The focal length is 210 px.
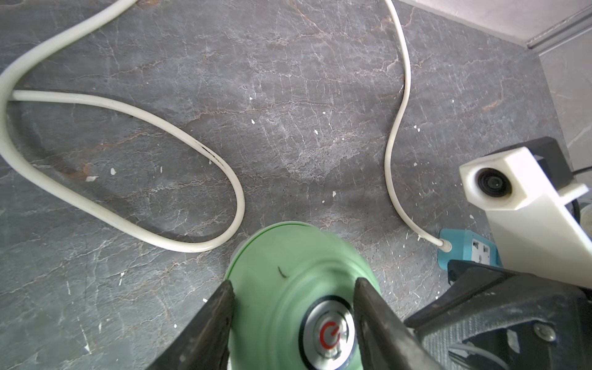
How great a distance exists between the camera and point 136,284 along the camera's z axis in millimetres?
158

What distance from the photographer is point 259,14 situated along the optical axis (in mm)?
239

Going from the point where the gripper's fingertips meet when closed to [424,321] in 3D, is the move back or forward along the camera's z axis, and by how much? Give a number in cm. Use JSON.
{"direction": "forward", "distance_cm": 2.0}

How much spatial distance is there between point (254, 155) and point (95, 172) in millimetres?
125

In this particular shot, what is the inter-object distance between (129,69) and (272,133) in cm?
13.5

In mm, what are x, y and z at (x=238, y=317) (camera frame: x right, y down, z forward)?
(-25, 59, 92)

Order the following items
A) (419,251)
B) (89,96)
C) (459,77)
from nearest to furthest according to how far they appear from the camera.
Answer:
1. (89,96)
2. (419,251)
3. (459,77)

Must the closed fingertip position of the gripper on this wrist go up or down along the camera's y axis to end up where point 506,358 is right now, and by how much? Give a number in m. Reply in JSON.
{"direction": "down", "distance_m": 0.046}

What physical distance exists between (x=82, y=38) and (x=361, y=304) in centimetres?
27.3

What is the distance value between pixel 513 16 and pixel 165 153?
0.672 meters

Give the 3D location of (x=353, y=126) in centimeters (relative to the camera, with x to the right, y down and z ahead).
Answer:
(7.3, -5.9, 25.9)

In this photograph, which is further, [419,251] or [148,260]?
[419,251]

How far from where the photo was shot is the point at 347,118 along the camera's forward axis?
0.844 ft

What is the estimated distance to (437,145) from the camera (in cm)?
30.8

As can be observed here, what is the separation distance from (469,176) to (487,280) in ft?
0.218

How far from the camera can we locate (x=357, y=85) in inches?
10.76

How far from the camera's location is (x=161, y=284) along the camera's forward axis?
0.535 ft

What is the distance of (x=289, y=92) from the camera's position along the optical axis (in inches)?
9.25

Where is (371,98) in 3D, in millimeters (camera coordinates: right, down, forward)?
(101, -98, 277)

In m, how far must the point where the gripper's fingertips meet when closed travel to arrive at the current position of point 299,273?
0.011

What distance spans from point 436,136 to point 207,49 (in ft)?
1.063

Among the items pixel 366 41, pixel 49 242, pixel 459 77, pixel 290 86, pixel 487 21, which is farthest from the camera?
pixel 487 21

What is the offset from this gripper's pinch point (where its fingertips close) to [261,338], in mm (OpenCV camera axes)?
(-14, 12, -10)

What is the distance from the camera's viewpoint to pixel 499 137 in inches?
14.70

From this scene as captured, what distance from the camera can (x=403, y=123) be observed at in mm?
291

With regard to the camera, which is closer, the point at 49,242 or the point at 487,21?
the point at 49,242
